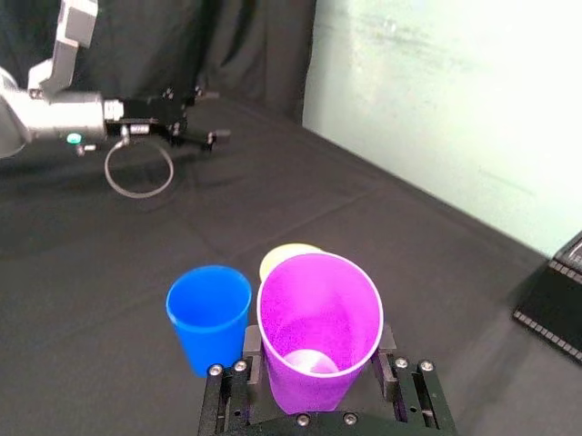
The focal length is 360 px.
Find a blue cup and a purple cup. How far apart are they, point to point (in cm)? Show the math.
Blue cup: at (209, 299), depth ≈ 31.4 cm
Purple cup: at (320, 315), depth ≈ 19.5 cm
Difference in the image plane ≈ 9.0 cm
Depth difference = 31.4 − 19.5 = 11.9 cm
Straight-line distance = √(difference in the image plane² + depth difference²) = √(9.0² + 11.9²) = 14.9 cm
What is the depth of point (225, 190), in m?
0.55
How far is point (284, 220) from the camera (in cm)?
49.8
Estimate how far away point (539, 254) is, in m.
0.47
